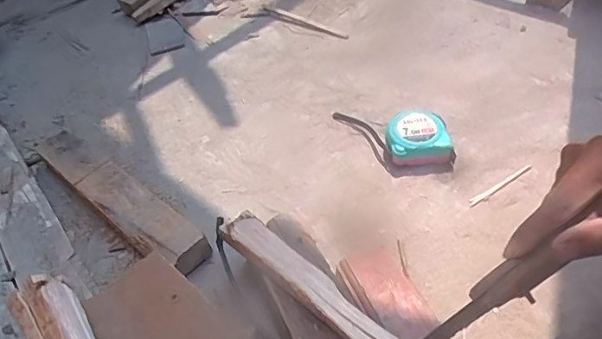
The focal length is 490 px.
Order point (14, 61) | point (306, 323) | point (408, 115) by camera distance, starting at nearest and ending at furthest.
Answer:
point (306, 323)
point (408, 115)
point (14, 61)

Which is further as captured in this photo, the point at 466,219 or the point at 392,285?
the point at 466,219

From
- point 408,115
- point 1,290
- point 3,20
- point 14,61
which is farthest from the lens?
point 3,20

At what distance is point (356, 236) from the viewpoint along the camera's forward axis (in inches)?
22.34

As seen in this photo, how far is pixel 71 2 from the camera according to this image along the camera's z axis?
1.14 meters

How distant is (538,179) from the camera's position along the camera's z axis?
592mm

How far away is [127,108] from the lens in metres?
0.81

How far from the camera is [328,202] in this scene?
612mm

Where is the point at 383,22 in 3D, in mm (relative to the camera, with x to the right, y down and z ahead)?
(149, -266, 879)

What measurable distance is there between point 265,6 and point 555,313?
734 millimetres

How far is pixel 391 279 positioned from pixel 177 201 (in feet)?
0.96

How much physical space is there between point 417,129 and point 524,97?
19.8 centimetres

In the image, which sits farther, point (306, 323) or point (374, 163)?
point (374, 163)

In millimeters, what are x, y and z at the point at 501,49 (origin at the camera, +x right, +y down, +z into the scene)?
(323, -193, 785)

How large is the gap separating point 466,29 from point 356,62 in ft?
0.67

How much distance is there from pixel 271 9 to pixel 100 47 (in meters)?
0.35

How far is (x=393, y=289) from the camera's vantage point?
18.46 inches

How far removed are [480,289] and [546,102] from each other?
470 mm

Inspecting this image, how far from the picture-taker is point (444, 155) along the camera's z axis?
0.61m

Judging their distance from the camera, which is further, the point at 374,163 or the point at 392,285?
the point at 374,163

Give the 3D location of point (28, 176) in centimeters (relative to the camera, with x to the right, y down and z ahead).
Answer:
(-38.3, 1.0, 68.6)

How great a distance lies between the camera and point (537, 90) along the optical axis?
710mm

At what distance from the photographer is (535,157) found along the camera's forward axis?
0.61 m
